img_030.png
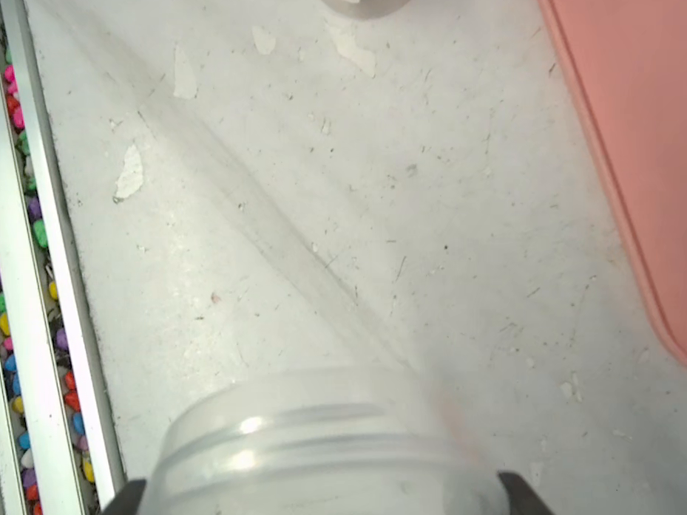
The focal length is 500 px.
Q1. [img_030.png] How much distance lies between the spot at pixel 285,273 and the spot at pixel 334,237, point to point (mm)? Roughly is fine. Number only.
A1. 29

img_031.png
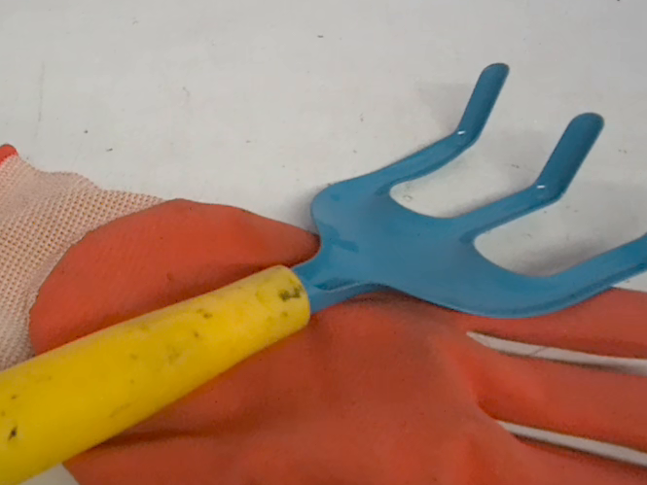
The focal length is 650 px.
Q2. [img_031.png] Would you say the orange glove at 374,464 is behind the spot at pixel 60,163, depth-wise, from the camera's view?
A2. No

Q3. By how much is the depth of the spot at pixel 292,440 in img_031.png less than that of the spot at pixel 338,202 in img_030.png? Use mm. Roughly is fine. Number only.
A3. 87

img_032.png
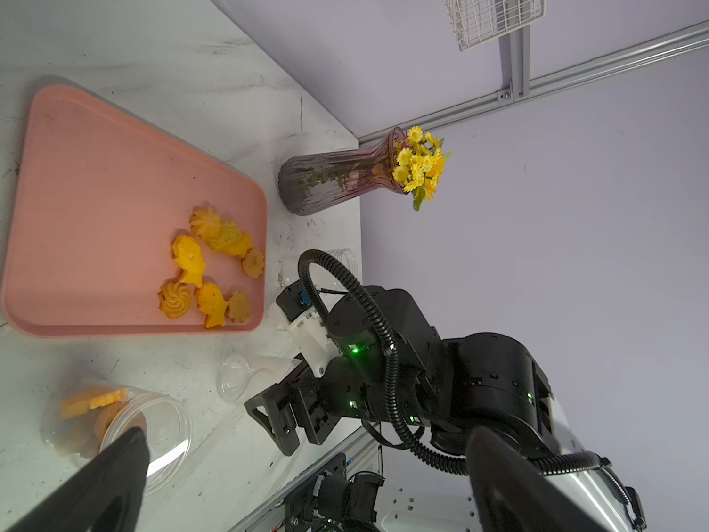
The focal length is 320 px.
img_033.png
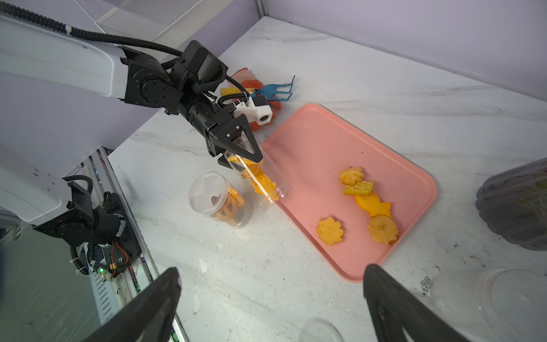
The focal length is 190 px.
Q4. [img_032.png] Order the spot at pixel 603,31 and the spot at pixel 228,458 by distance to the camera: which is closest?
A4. spot at pixel 228,458

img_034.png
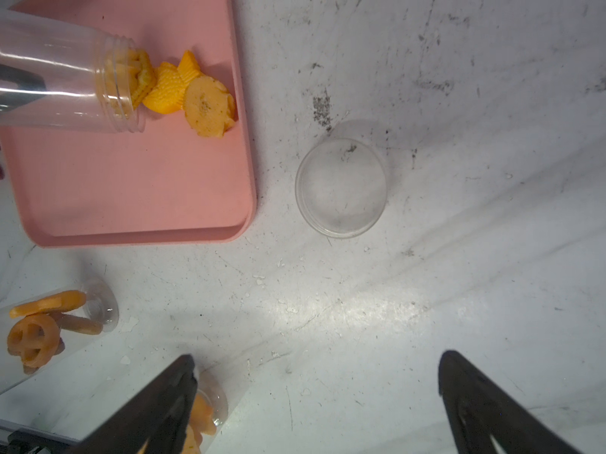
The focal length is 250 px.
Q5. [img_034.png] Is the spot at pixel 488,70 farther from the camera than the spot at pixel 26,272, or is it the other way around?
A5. spot at pixel 26,272

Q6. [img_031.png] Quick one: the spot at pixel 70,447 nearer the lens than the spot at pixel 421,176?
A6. Yes

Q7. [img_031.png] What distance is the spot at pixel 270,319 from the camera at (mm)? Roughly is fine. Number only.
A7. 171

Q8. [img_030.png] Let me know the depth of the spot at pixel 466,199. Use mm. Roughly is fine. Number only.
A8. 241

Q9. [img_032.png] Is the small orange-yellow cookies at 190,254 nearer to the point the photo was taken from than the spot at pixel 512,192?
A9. Yes

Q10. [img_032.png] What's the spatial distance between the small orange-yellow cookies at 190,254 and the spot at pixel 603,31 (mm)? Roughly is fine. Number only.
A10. 808

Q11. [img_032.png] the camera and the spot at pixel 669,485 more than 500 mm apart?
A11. Yes

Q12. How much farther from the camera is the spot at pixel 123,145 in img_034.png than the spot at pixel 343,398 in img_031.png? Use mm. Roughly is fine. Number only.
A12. 80

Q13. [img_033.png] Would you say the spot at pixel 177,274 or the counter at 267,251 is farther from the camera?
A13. counter at 267,251

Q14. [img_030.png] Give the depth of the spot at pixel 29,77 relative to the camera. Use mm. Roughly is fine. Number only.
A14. 269

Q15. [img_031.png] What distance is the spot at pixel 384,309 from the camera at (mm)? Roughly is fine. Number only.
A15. 187

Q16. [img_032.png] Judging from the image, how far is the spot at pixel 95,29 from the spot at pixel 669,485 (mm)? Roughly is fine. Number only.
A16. 1078

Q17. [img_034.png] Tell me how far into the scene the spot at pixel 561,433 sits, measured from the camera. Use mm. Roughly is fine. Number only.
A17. 164

